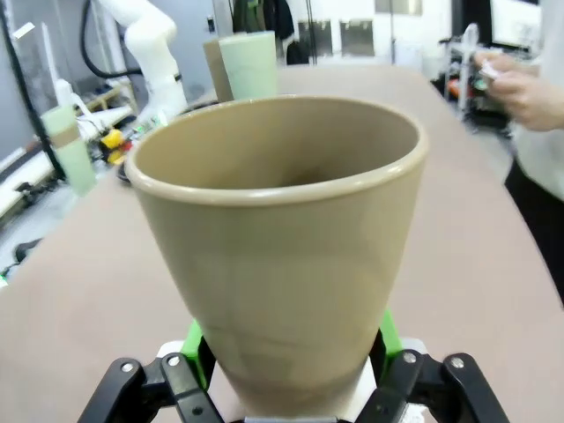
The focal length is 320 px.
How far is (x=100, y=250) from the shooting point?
0.320 metres

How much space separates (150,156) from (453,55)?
389.5cm

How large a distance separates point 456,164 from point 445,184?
2.44 inches

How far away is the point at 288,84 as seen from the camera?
2.521 feet

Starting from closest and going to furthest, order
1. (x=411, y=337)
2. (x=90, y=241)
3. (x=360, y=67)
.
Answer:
(x=411, y=337) < (x=90, y=241) < (x=360, y=67)

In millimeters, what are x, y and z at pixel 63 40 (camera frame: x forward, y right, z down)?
(2311, -2233, -1839)

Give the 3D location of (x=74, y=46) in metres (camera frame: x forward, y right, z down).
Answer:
(2.484, -2.205, -1.851)

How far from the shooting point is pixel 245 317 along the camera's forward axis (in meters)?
0.075

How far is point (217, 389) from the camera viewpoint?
18.9 centimetres

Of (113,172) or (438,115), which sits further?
(438,115)

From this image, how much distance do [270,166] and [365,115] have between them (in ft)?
0.140

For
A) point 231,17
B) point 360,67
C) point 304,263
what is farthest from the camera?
point 231,17

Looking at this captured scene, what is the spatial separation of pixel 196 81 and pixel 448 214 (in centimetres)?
435.7

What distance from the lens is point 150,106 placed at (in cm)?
90.7

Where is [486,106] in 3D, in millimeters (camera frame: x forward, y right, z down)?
(2539, 2005, -1131)

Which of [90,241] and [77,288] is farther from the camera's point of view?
[90,241]

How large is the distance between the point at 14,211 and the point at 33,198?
0.254 feet

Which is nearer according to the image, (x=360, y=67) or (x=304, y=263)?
(x=304, y=263)

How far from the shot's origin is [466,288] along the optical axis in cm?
22.6

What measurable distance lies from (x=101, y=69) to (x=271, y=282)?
4.044m

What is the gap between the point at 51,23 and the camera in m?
2.072

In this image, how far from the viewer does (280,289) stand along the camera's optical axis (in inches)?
2.64

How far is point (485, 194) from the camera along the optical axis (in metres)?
0.320
